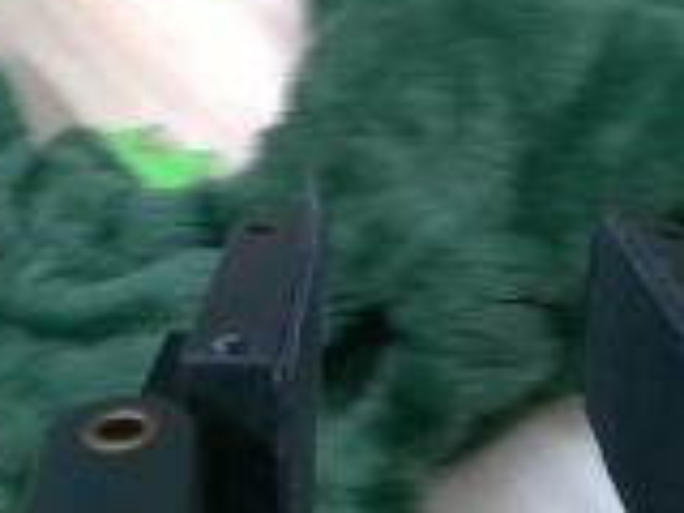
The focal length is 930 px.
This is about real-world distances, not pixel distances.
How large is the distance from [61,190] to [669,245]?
0.13m

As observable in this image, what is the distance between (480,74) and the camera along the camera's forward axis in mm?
152

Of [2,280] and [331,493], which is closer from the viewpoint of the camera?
[331,493]

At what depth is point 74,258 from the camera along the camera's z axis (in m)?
0.17

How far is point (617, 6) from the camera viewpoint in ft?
0.50

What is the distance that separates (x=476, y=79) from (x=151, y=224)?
66 mm

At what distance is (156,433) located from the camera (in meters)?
0.07

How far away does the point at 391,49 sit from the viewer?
0.16 metres

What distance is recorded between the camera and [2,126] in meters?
0.20

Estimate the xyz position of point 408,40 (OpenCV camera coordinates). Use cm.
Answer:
(1.1, -3.7, 15.6)

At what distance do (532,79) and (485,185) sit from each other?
20mm

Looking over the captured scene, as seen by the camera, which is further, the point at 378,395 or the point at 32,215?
the point at 32,215

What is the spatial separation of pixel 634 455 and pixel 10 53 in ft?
0.65

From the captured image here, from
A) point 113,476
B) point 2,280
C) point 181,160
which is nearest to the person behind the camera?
point 113,476

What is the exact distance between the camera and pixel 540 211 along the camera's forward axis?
14.8 centimetres

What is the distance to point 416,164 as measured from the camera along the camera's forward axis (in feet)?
0.49

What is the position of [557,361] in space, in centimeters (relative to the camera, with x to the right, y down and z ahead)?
(3.6, 1.7, 15.5)

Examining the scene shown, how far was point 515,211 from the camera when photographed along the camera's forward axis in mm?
148

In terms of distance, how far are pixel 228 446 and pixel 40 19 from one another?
19.6cm

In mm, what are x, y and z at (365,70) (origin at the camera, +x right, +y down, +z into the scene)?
(4, -31, 155)

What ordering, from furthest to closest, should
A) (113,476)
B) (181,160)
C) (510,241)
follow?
(181,160) > (510,241) > (113,476)

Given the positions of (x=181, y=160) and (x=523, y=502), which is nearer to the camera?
(x=523, y=502)
